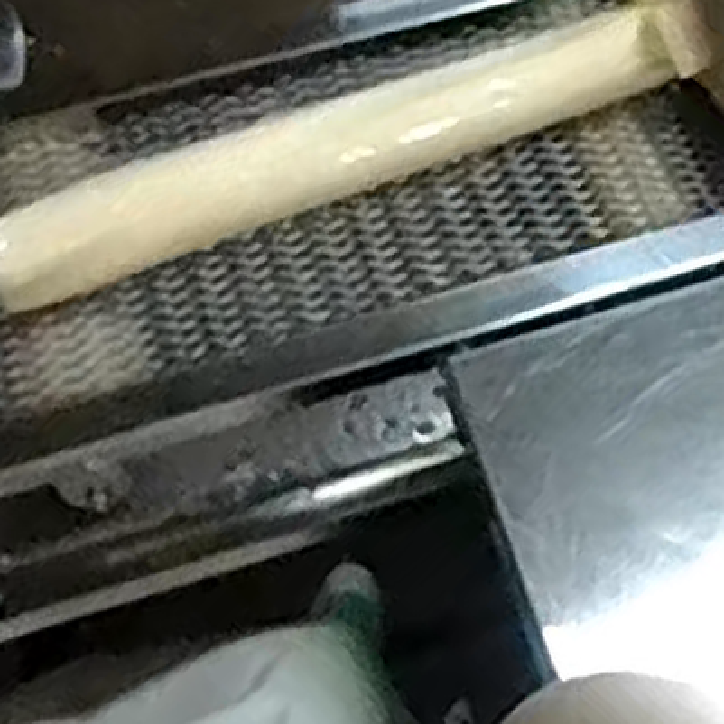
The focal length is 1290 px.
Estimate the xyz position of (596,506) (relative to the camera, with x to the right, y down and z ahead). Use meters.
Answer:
(0.101, 0.061, 0.560)

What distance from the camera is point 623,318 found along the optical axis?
595 millimetres

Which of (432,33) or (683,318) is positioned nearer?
(683,318)

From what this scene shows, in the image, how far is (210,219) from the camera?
618 millimetres

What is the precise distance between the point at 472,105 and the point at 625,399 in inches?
6.39

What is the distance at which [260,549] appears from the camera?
683 millimetres

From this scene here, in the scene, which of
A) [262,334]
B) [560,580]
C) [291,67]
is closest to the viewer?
[560,580]

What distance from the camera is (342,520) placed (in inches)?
26.57

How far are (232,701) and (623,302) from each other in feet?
0.992

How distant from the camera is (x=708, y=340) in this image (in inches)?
23.00

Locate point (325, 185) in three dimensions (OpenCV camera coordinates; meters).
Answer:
(-0.018, -0.086, 0.626)

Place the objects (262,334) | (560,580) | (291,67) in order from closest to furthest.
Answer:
(560,580) → (262,334) → (291,67)

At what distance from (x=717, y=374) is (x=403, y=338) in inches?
5.62

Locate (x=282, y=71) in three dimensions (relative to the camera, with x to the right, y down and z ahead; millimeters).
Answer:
(-42, -154, 677)

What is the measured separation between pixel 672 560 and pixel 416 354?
143mm

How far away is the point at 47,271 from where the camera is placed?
60.3 centimetres

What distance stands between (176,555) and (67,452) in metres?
0.106

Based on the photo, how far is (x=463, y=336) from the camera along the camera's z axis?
23.41 inches

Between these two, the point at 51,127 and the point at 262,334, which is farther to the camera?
the point at 51,127

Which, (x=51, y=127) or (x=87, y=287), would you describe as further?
(x=51, y=127)

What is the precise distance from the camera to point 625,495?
0.562m

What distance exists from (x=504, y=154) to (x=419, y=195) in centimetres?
4.9

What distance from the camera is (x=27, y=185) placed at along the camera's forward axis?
2.165 feet
